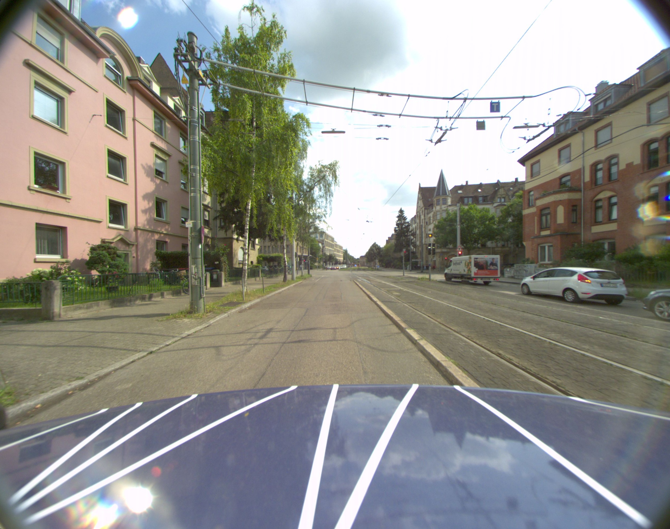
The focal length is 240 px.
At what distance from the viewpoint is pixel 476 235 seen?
4250 cm

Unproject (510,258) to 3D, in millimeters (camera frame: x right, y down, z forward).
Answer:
(40815, -1899, 55206)

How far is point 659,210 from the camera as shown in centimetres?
1715

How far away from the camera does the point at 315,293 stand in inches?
561

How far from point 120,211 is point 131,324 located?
1379 cm

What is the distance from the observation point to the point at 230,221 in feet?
69.3

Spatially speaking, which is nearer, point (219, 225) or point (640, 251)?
point (640, 251)

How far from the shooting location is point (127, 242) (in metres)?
15.1

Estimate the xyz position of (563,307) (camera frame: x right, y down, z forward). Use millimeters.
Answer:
(8005, 1412, 8274)

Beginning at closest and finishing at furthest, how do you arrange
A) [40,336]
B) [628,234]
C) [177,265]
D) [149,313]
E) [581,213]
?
[40,336], [149,313], [177,265], [628,234], [581,213]

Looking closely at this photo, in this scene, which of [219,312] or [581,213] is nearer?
[219,312]

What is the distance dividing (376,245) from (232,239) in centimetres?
5292

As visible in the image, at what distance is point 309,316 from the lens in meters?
7.79

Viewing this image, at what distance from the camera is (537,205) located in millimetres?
27661

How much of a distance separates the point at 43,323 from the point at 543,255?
35.8m

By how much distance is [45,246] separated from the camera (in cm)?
1140

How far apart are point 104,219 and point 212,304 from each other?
1030cm

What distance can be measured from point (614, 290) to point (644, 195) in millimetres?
17444

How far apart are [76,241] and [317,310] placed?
1349 centimetres

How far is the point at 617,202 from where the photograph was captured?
19.7m

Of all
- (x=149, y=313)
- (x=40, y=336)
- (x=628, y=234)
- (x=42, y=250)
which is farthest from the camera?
(x=628, y=234)

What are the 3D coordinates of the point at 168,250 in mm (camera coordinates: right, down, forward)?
(-13392, -1295, 18752)

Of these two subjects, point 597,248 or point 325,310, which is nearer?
point 325,310
